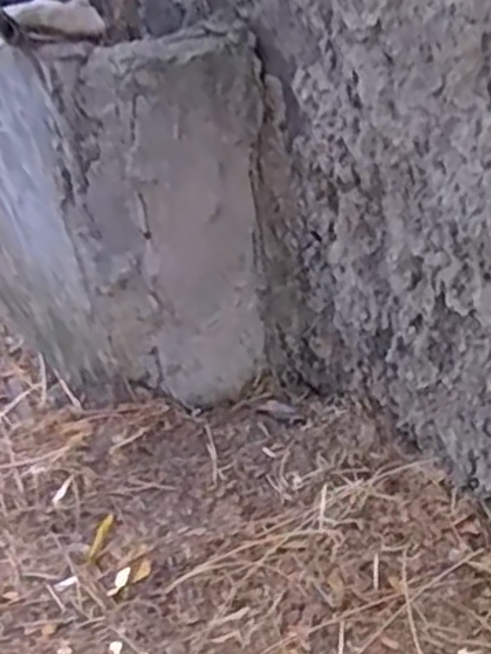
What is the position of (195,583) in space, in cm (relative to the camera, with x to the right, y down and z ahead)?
(-7.4, 37.0, 123.3)

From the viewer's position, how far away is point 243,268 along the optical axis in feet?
4.791

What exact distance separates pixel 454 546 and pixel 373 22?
26.95 inches

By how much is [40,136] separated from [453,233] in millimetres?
642

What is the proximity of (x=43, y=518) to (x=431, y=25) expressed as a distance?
0.868 meters

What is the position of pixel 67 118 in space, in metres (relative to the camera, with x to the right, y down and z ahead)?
(-0.234, -0.269, 1.307)

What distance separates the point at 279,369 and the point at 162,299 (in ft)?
0.851

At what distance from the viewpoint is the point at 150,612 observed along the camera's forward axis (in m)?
1.211

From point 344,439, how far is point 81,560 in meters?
0.437

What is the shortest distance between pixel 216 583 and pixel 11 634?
0.296 meters

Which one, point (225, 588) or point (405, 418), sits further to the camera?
point (405, 418)

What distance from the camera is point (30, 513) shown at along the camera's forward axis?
1364 mm

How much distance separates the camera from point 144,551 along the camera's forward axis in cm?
128.7

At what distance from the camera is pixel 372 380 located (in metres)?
1.374

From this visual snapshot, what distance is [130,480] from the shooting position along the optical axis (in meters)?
1.383

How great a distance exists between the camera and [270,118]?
134.6cm

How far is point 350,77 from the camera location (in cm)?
117.4

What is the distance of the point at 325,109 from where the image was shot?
1241mm

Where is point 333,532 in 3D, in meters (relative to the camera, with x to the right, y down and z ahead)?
(0.127, 0.298, 1.235)
